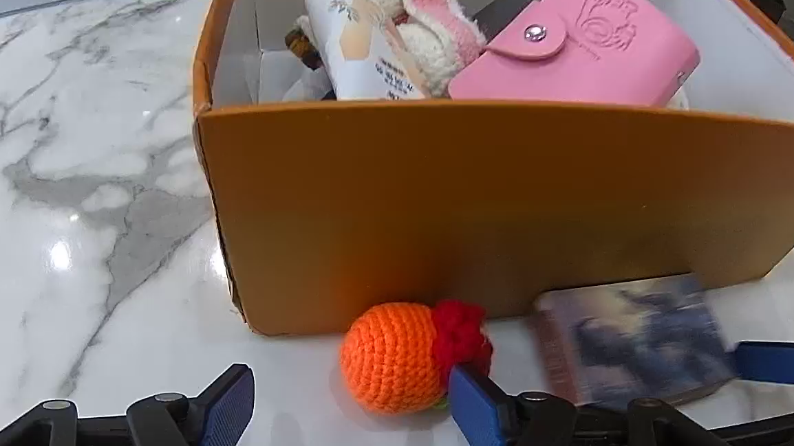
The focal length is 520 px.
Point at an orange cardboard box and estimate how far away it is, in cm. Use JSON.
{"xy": [526, 198], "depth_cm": 14.7}
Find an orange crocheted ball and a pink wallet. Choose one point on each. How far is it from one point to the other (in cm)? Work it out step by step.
Orange crocheted ball: pixel (398, 359), depth ≈ 16.2 cm
Pink wallet: pixel (578, 46), depth ≈ 19.0 cm
Difference in the image plane ≈ 14.6 cm
Depth difference = 19.0 - 16.2 = 2.8 cm
Distance = √(difference in the image plane² + depth difference²) = √(14.6² + 2.8²) = 14.9 cm
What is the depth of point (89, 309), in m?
0.208
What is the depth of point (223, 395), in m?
0.113
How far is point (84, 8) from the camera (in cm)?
38.2
